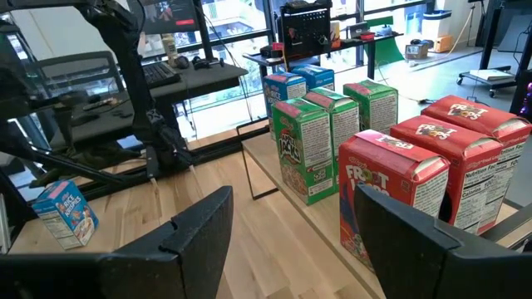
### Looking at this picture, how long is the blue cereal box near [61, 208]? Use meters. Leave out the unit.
0.135

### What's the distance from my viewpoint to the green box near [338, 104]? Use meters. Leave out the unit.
0.313

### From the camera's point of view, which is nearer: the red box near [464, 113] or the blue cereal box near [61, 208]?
red box

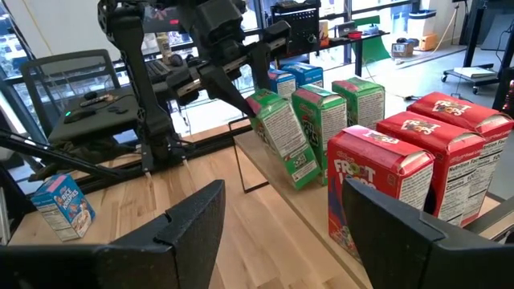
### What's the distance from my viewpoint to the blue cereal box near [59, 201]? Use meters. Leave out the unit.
0.516

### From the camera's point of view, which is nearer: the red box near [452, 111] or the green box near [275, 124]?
red box

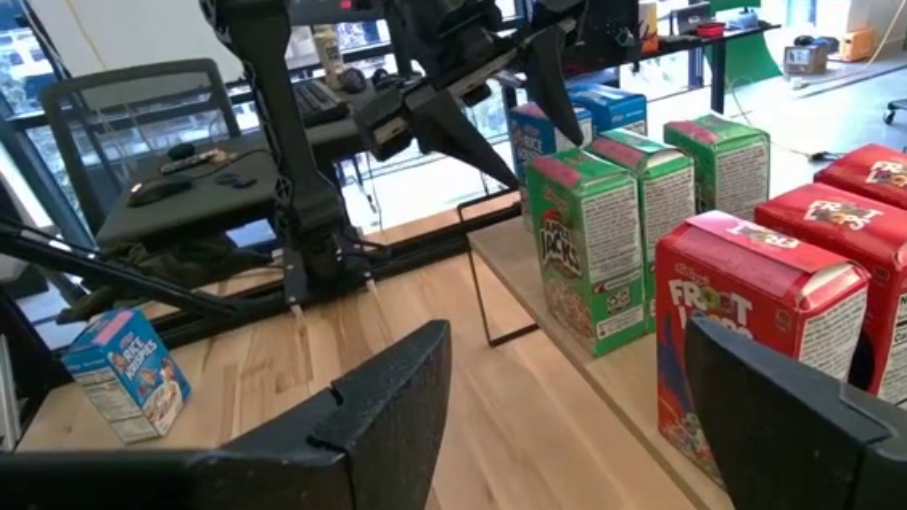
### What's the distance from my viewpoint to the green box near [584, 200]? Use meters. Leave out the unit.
0.299

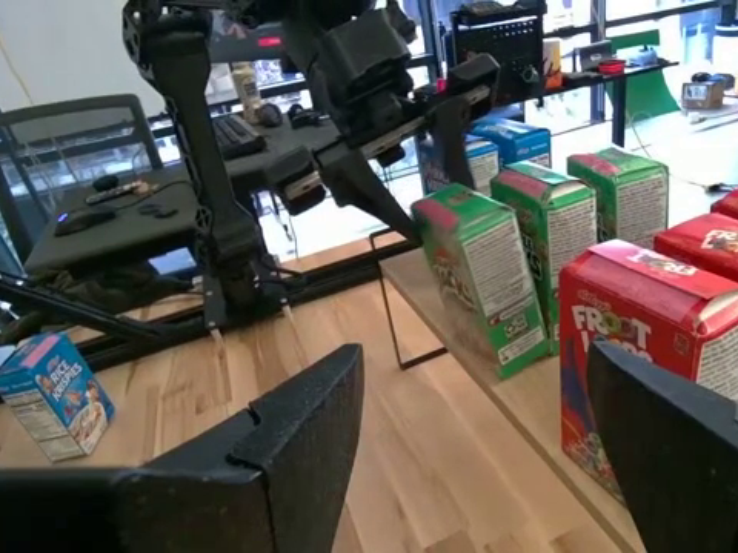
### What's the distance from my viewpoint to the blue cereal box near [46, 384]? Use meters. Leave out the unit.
0.516

